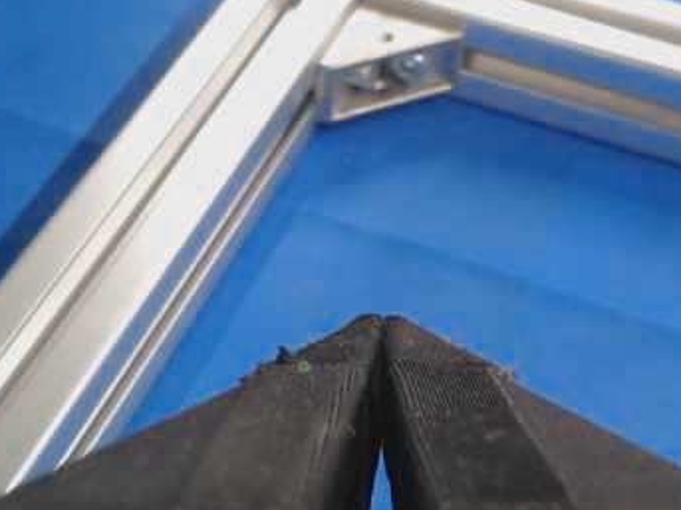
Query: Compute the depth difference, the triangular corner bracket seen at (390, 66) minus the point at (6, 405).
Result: 88 mm behind.
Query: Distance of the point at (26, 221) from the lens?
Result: Its depth is about 303 mm.
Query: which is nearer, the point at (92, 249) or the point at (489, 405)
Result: I'd say the point at (489, 405).
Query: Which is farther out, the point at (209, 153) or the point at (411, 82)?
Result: Farther: the point at (411, 82)
